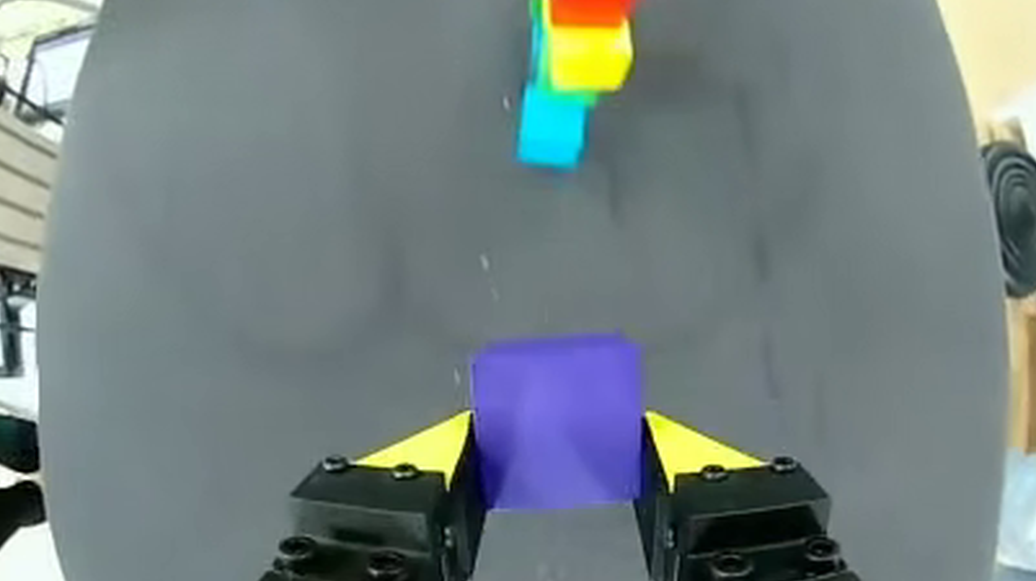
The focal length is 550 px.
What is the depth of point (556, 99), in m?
0.26
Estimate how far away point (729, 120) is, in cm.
31.2
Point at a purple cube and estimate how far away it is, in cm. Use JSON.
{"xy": [556, 404], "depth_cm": 10.4}
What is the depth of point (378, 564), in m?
0.07
